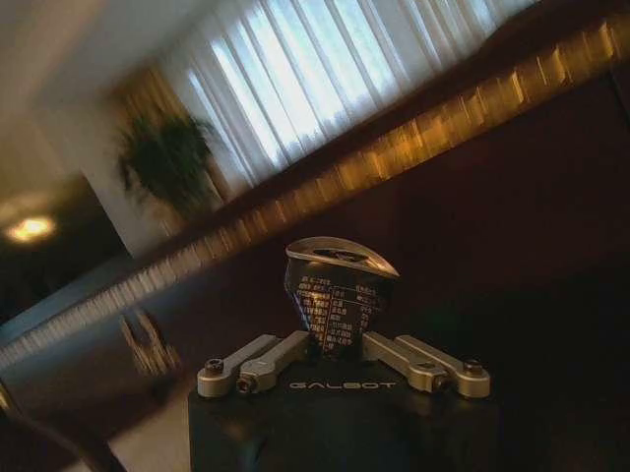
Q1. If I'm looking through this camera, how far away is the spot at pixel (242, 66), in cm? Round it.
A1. 278 centimetres

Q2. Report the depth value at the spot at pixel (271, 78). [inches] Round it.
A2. 107 inches

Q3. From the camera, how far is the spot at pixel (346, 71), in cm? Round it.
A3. 247 centimetres

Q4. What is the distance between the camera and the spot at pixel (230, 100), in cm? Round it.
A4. 291 centimetres

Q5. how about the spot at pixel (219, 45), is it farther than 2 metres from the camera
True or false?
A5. true

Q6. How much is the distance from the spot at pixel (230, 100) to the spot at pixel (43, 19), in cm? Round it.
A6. 119 centimetres

